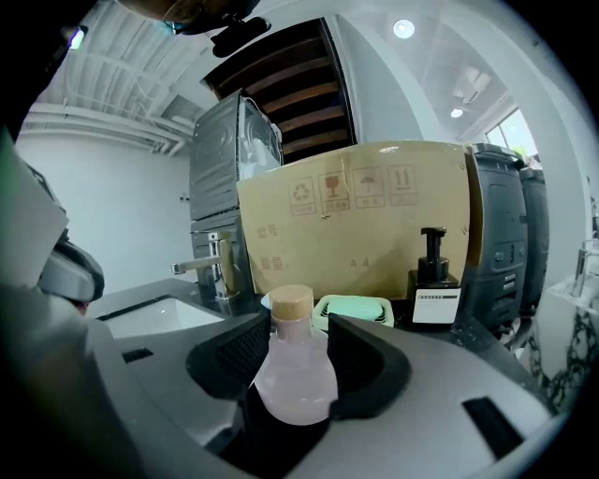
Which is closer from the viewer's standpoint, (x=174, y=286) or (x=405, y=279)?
(x=405, y=279)

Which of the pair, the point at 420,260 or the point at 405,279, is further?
the point at 405,279

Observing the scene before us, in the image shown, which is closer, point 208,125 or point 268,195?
point 268,195

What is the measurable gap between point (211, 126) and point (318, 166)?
0.994m

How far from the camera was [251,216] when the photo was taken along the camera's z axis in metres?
0.317

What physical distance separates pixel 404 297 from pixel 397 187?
210 millimetres

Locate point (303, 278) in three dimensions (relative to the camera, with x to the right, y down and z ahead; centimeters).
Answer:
(0.7, 8.3, 29.7)

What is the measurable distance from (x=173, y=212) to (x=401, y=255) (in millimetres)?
2633

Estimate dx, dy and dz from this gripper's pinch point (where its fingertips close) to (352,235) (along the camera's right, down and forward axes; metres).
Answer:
(0.101, -0.061, 0.140)

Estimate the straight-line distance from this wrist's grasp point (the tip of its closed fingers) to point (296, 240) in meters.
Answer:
0.185

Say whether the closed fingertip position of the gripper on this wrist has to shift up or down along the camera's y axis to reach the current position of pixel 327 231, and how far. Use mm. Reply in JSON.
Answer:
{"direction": "up", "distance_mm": 68}

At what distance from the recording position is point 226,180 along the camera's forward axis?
679 mm

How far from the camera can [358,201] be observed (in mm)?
231

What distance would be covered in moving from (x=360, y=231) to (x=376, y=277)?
0.312 feet

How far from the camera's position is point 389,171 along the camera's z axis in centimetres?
20.4

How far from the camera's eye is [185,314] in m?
0.315

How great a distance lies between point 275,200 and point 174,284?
1.794ft

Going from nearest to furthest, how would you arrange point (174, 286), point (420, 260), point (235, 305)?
point (420, 260) < point (235, 305) < point (174, 286)

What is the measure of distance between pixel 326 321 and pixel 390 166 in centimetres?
27.6

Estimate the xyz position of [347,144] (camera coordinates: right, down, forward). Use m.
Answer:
(0.634, -1.276, 1.623)

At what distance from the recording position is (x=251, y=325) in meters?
0.075

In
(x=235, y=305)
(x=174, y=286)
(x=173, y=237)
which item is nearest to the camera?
(x=235, y=305)

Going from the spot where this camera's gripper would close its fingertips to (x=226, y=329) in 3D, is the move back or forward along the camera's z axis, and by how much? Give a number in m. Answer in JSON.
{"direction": "back", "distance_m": 0.045}

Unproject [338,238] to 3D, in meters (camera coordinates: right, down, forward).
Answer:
(0.071, -0.003, 0.256)

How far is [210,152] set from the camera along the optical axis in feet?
2.335

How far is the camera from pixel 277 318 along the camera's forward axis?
88 millimetres

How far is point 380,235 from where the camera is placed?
0.230 m
